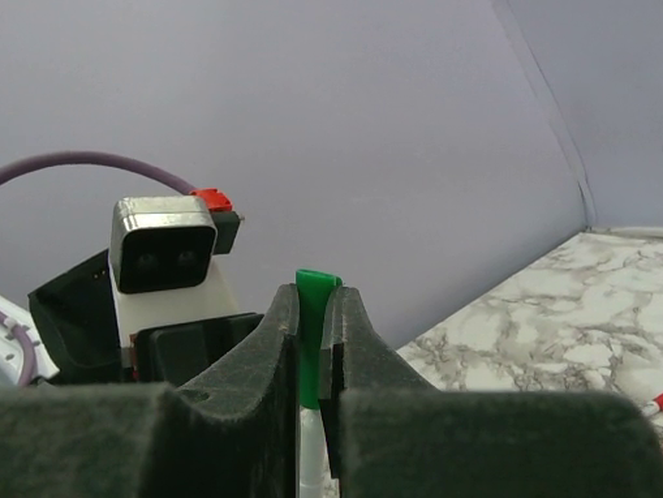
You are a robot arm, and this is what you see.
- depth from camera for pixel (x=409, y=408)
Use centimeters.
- Close to 3 cm.
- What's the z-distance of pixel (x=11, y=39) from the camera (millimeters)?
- Close to 632 mm.
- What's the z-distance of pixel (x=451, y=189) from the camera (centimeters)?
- 83 cm or so.
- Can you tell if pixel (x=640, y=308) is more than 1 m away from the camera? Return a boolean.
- False
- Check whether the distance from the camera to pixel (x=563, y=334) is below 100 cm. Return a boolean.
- True
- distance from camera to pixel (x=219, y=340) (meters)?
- It's about 0.23 m away.
